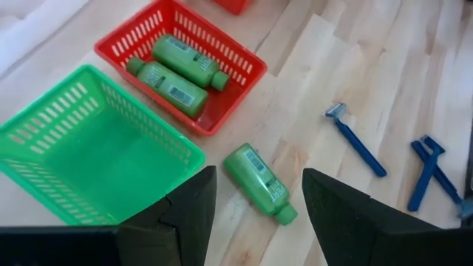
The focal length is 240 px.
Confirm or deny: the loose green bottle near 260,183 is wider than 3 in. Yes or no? no
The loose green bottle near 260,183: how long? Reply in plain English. 3.9 in or so.
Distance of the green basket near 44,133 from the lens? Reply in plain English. Maybe 9.2 in.
